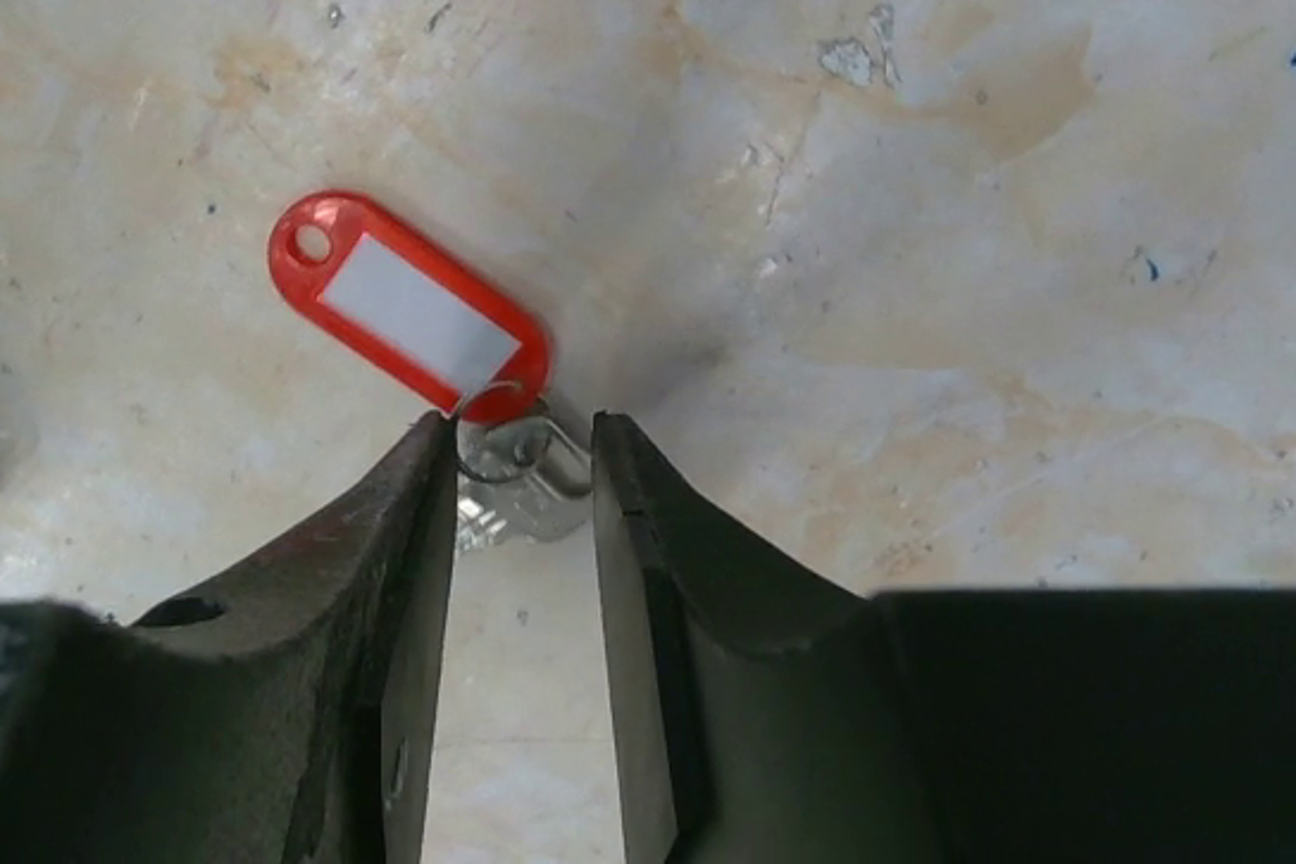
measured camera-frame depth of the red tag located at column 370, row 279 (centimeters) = 14.7
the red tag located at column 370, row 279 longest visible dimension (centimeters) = 4.9
